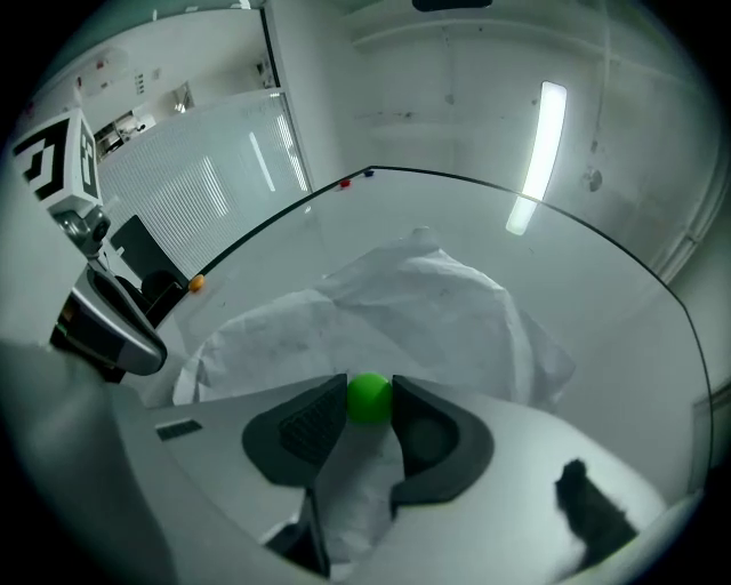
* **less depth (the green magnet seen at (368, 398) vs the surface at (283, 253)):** The green magnet seen at (368, 398)
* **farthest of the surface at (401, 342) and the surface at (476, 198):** The surface at (476, 198)
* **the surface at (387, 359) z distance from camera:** 11.4 centimetres
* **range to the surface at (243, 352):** 12.3 centimetres
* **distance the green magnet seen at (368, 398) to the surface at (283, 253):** 20.0 centimetres
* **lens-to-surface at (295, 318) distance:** 14.2 centimetres
